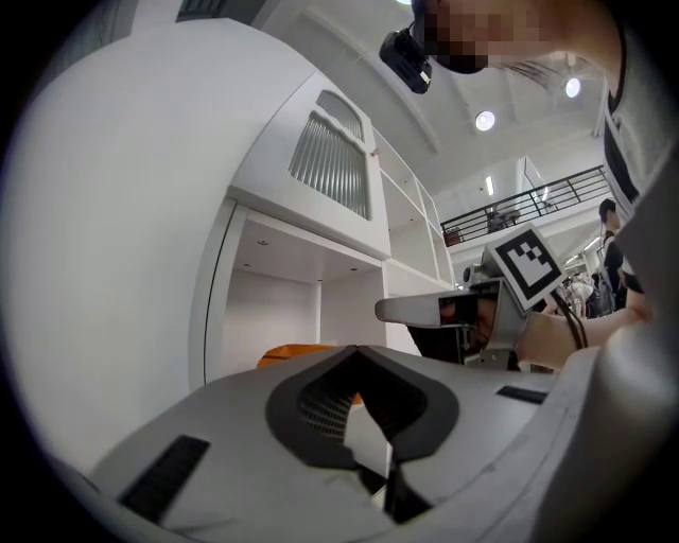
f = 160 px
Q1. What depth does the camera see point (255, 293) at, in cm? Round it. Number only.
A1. 34

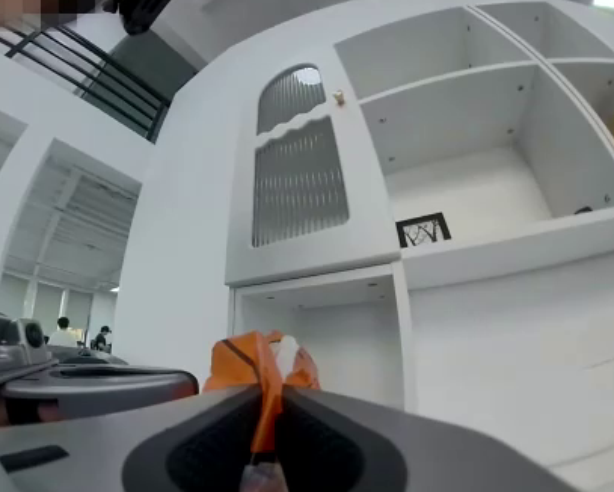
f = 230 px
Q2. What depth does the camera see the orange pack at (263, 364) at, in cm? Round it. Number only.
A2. 11

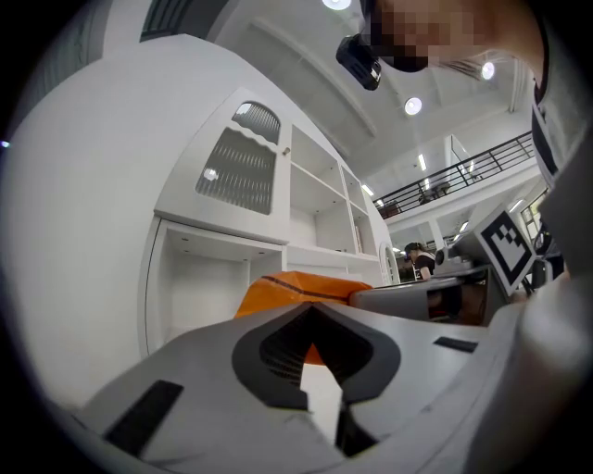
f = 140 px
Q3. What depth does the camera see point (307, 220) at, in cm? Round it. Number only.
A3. 80

